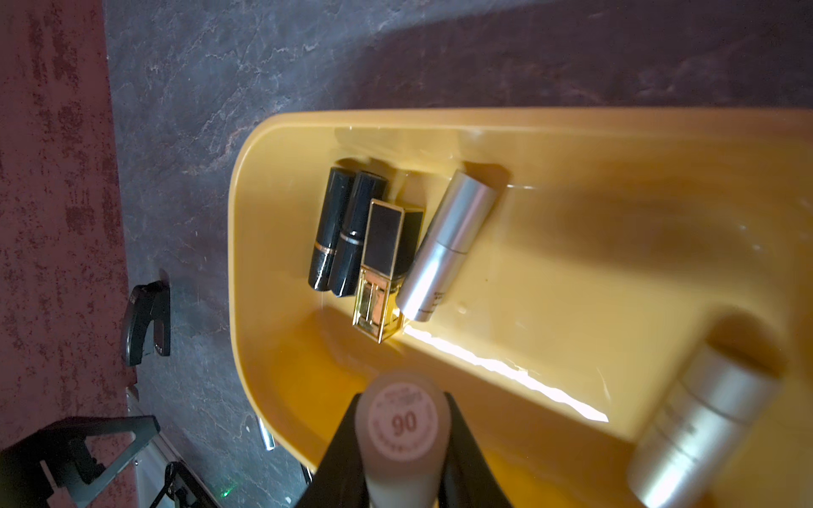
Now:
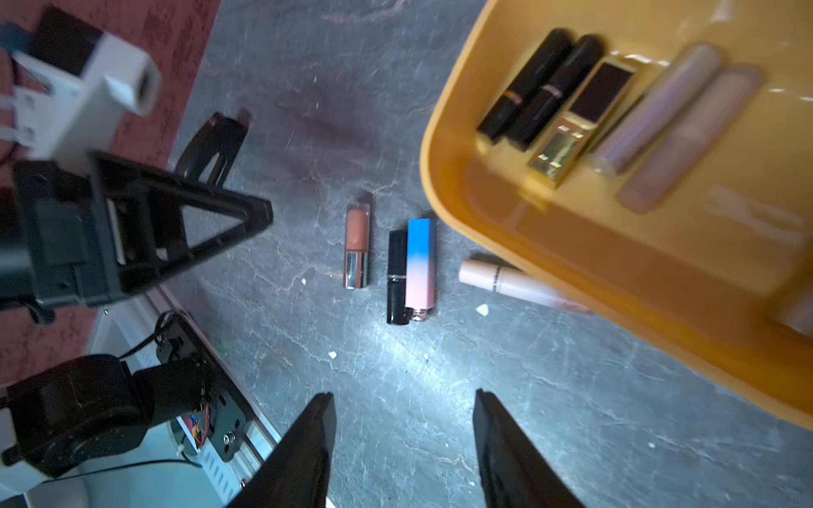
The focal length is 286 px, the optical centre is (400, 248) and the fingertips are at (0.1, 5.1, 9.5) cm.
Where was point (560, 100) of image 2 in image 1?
[359, 248]
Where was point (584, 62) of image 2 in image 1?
[365, 202]
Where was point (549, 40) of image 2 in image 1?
[331, 182]
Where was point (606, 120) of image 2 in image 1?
[401, 262]
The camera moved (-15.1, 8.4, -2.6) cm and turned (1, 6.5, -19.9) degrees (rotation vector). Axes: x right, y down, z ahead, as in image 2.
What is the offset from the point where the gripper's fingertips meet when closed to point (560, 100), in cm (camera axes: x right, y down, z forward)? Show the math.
In image 1: (359, 248)
Lens distortion: small
Corrected for the turn = (359, 248) rotated by (-1, -6.5, 19.9) degrees = (328, 233)
Shift in x = 328 - 560 = -232 px
Pixels from centre = 328 - 400 = -72 px
Depth = (focal length * move right - pixels from centre * move ahead) / shift = (286 * (-15.1) - (-72) * (-2.6)) / (-232) = (-4318.6 - 187.2) / (-232) = -4505.8 / (-232) = 19.4 cm
Right of the camera: about 10.9 cm
Down from the camera: about -9.3 cm
From the fingertips = (right, down, depth) - fingertips = (10.9, -9.3, 19.4) - (0.1, 5.1, 9.5) = (10.8, -14.4, 9.9) cm
If I closed now, would that point be between the fingertips? no
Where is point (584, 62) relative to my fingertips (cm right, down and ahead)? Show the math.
In image 1: (365, 202)
Lens distortion: small
Corrected for the turn = (365, 202) rotated by (-1, -6.5, 19.9) degrees = (350, 191)
Shift in x = 350 - 584 = -234 px
Pixels from centre = 350 - 400 = -50 px
Depth = (focal length * move right - pixels from centre * move ahead) / shift = (286 * (-15.1) - (-50) * (-2.6)) / (-234) = (-4318.6 - 130) / (-234) = -4448.6 / (-234) = 19.0 cm
Right of the camera: about 12.3 cm
Down from the camera: about -11.6 cm
From the fingertips = (right, down, depth) - fingertips = (12.3, -11.6, 19.0) - (0.1, 5.1, 9.5) = (12.2, -16.7, 9.5) cm
If I closed now, would that point be between the fingertips? no
